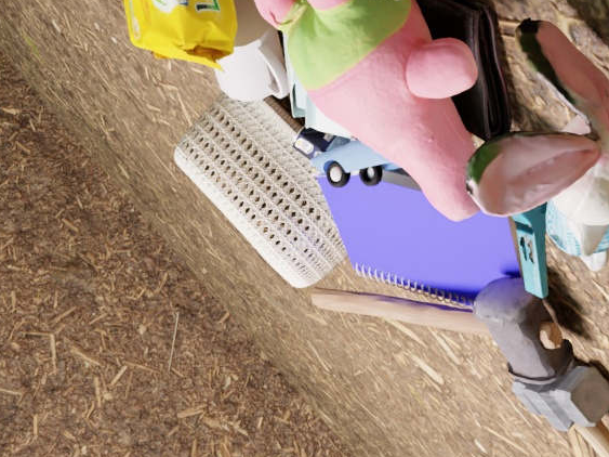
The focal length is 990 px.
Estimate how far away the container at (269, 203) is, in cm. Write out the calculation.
Opposite edges: (203, 113), (342, 263)
Real size ≈ 23.0 cm
Size in pixels = √((342 − 203)² + (263 − 113)²) = 205 px
Depth = focal length × real size ÷ size in pixels = 990 × 23.0 ÷ 205 = 111.1 cm
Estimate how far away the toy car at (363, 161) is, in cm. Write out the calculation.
Opposite edges: (295, 148), (413, 178)
Real size ≈ 10.4 cm
Size in pixels = √((413 − 295)² + (178 − 148)²) = 122 px
Depth = focal length × real size ÷ size in pixels = 990 × 10.4 ÷ 122 = 84.4 cm
